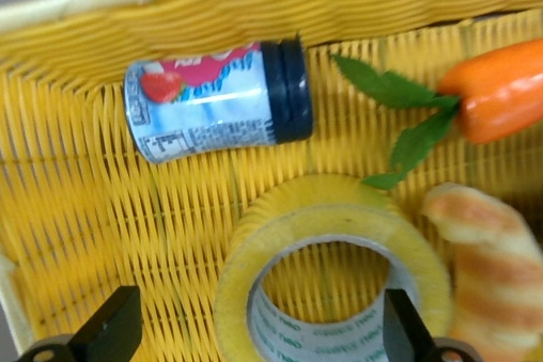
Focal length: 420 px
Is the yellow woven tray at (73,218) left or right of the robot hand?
Left.
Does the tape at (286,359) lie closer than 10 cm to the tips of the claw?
Yes.
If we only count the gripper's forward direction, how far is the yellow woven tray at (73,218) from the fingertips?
Around 0.053 m.
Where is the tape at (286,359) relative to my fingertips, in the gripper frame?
0.008 m to the right / 0.054 m down / 0.041 m forward.
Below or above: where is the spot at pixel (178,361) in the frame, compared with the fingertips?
Below.
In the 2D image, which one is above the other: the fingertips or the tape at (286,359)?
The fingertips.
